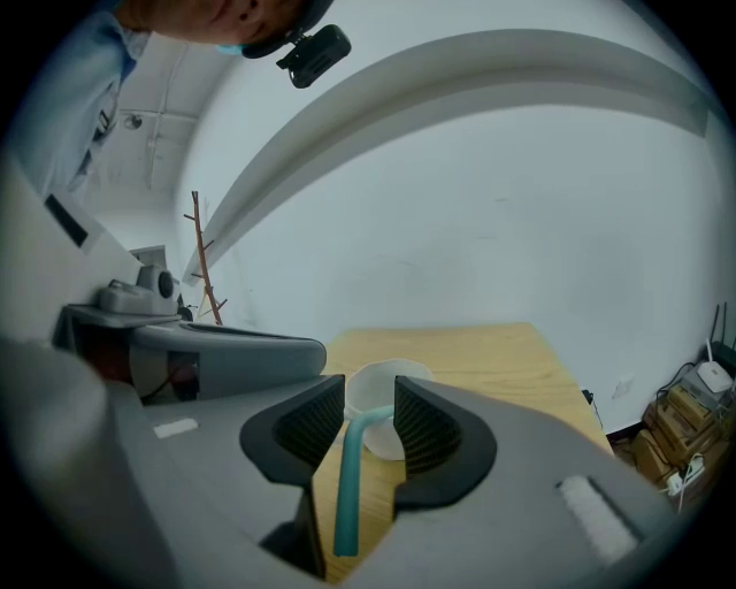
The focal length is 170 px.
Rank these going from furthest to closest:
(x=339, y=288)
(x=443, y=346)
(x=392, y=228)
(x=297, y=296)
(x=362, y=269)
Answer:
(x=297, y=296) > (x=339, y=288) > (x=362, y=269) > (x=392, y=228) > (x=443, y=346)

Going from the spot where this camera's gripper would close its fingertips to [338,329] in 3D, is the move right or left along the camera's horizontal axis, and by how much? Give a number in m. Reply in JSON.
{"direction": "left", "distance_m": 0.114}

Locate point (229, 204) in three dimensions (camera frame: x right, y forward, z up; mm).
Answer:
(-768, 739, 484)

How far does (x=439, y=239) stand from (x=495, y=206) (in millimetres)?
163

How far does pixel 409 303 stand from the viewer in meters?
0.502

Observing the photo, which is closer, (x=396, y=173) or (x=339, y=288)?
(x=396, y=173)

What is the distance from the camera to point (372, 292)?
55.8 centimetres

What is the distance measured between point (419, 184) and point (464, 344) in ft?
1.393

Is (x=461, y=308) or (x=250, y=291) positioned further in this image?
(x=250, y=291)

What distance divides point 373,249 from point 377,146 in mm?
324

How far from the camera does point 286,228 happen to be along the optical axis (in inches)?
27.33

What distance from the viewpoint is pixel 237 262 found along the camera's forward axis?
1015 millimetres

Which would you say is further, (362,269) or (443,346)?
(362,269)

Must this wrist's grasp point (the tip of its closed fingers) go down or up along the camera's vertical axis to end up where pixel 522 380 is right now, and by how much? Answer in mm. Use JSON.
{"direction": "down", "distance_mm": 96}

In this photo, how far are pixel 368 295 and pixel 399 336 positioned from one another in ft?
0.552

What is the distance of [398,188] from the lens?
1.458 feet

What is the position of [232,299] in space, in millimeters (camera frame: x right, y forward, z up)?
(-1102, 1192, -59)

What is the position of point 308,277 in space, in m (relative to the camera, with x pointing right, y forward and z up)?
(-0.248, 0.686, 0.059)

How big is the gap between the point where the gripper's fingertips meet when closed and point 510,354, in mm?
346

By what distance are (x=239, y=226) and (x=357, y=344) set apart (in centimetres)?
105.0

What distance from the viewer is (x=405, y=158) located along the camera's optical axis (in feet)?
1.356

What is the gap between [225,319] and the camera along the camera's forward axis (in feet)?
4.655

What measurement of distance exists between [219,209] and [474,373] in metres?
1.299

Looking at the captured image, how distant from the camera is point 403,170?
1.397 ft

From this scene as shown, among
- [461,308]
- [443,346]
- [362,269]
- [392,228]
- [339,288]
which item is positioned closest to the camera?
[443,346]

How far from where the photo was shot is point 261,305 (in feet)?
3.100

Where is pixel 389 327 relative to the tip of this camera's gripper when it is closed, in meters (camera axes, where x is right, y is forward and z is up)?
(0.071, 0.446, -0.060)
